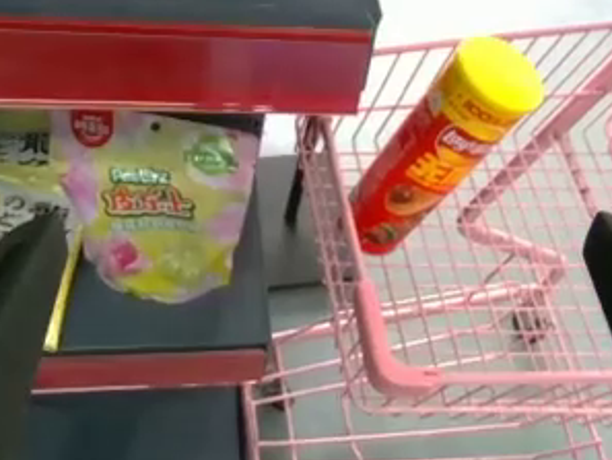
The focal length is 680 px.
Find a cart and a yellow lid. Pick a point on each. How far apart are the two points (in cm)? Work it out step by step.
Cart: at (380, 374), depth ≈ 45.2 cm
Yellow lid: at (495, 79), depth ≈ 46.4 cm
Difference across the image ≈ 21.6 cm
Depth difference = 46.4 − 45.2 = 1.2 cm
Straight-line distance = √(difference across the image² + depth difference²) = √(21.6² + 1.2²) = 21.6 cm
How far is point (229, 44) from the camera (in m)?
0.30
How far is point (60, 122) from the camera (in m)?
0.56
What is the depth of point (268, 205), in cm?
132.0
